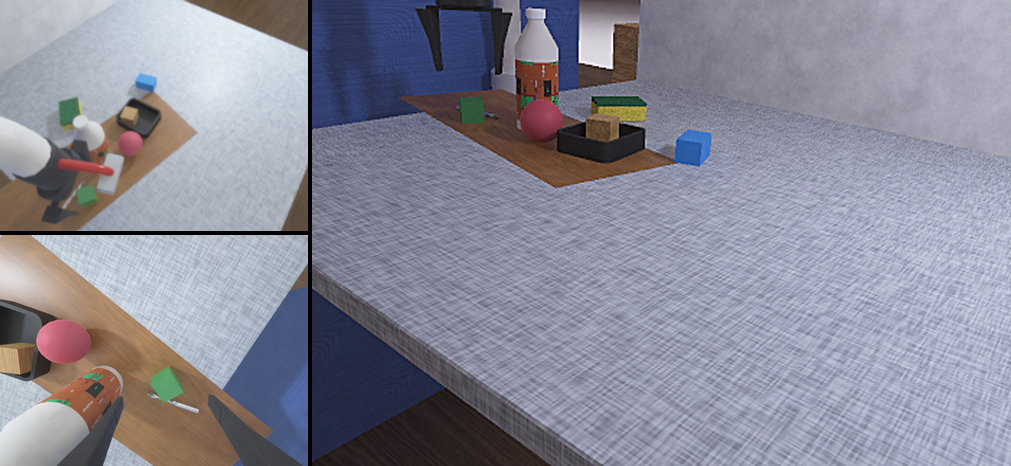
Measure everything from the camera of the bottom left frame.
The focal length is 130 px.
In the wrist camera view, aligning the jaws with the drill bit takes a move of 3 centimeters to the right and 6 centimeters down.
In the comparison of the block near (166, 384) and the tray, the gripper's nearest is the block.
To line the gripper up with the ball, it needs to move 13 centimeters to the left.
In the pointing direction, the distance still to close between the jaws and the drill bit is 7 centimeters.
